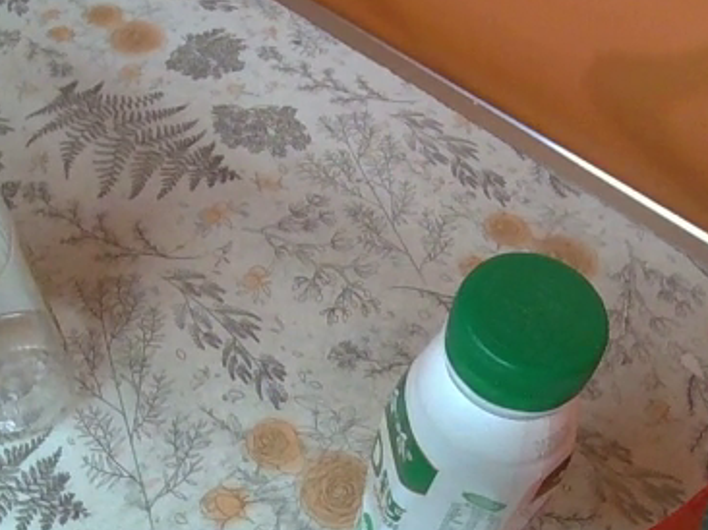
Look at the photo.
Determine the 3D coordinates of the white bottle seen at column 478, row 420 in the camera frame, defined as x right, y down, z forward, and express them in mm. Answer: (39, 35, 203)
